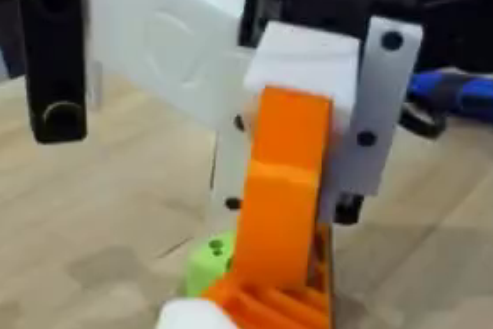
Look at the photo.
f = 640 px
For a 0.03m opening, is the wedge located at <285, 197> narrow enough? yep
What is the longest measurement of the wedge located at <285, 197>? No need to be exact. 0.05m
What's the distance to the wedge located at <285, 197> from the camera position? No need to be exact. 0.16m
